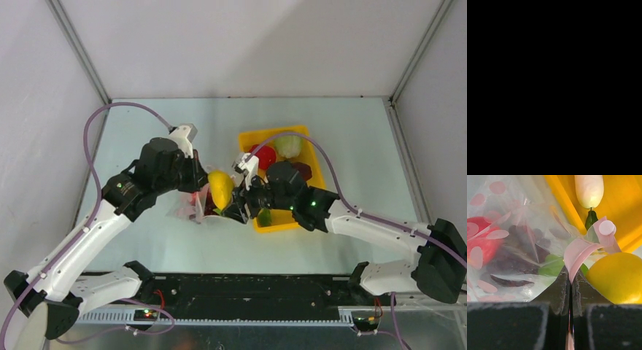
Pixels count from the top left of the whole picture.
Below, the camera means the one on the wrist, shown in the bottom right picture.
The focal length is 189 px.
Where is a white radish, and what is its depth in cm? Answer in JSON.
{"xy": [589, 176], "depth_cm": 37.1}
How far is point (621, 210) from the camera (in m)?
0.456
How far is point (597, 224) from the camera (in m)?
0.200
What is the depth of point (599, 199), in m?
0.388
